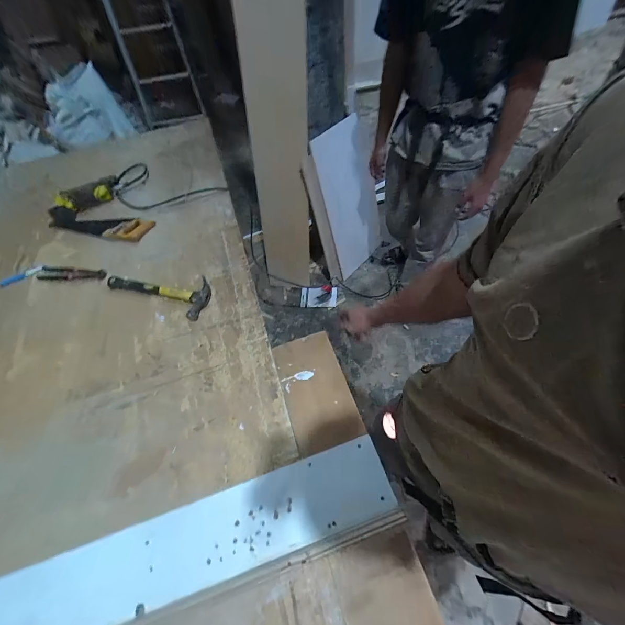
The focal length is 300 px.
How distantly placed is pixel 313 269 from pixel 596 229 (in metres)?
1.732

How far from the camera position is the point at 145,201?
1.165 meters

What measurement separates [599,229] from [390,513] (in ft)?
1.594

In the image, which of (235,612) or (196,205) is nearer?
(235,612)

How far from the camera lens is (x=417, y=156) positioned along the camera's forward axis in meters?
1.039

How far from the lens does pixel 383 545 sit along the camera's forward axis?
19.44 inches

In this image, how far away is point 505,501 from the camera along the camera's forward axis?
0.842 ft

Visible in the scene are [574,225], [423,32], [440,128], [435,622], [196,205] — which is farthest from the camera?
[196,205]

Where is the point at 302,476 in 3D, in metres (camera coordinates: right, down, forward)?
(-0.018, 0.299, 0.541)

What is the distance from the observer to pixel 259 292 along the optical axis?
5.751 ft

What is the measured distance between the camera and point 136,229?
1004mm

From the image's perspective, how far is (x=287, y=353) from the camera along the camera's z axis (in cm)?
70.0

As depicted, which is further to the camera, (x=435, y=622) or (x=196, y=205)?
(x=196, y=205)

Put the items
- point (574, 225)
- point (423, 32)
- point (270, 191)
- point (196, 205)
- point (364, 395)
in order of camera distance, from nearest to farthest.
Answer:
1. point (574, 225)
2. point (423, 32)
3. point (196, 205)
4. point (364, 395)
5. point (270, 191)

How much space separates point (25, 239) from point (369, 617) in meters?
1.495

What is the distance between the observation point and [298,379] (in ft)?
2.191

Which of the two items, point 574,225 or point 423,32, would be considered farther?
point 423,32

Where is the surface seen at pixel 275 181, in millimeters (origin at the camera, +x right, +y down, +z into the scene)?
(-195, -683, 1541)

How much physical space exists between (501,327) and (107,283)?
3.269ft

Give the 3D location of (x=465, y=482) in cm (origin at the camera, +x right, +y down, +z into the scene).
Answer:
(15.8, 17.6, 30.6)

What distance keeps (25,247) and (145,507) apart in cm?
107.5

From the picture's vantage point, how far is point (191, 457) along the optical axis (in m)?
0.588

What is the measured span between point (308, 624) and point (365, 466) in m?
0.236
